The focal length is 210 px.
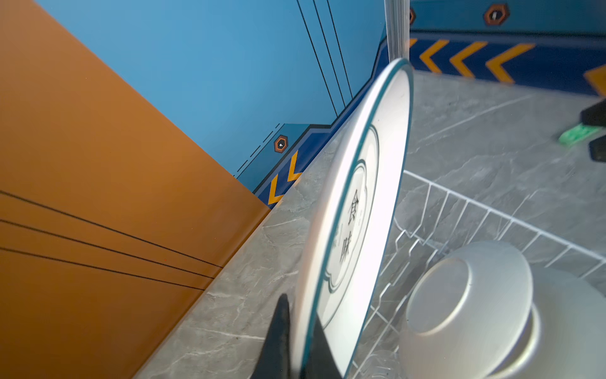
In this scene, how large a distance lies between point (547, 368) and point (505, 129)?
415 mm

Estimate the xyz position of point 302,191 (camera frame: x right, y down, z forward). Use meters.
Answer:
(0.018, 0.015, 0.579)

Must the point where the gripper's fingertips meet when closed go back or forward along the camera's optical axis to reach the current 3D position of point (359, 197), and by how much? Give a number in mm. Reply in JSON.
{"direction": "forward", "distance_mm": 62}

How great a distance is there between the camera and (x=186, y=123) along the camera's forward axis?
381mm

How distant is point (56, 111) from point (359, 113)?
1.288 feet

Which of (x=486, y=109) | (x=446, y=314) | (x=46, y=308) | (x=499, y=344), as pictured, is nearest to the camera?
(x=499, y=344)

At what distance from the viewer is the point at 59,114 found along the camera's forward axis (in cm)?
27.7

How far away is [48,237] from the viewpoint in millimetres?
325

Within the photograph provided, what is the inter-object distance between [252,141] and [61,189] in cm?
31.6

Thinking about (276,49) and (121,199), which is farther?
(276,49)

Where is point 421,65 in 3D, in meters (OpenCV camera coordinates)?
(0.385, -0.344, 0.650)

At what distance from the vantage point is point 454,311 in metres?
0.231

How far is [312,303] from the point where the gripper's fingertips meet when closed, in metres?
0.034

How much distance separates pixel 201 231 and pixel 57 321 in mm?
272

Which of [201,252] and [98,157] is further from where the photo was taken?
[201,252]

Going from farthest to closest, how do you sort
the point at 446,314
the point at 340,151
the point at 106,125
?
the point at 106,125, the point at 446,314, the point at 340,151

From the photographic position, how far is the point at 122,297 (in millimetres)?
443

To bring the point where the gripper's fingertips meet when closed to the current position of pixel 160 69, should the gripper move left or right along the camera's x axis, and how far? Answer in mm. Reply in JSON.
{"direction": "left", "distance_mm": 205}

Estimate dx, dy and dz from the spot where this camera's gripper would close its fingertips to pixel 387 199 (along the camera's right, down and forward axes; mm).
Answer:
(90, -39, 113)

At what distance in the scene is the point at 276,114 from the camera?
1.622 ft

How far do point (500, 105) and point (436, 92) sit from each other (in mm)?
133

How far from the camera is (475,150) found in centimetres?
44.1

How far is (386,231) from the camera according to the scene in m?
0.216

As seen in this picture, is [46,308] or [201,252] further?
[201,252]

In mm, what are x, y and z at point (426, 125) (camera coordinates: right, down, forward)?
(319, -137, 515)

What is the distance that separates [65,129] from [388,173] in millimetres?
412

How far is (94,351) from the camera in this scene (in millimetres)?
455
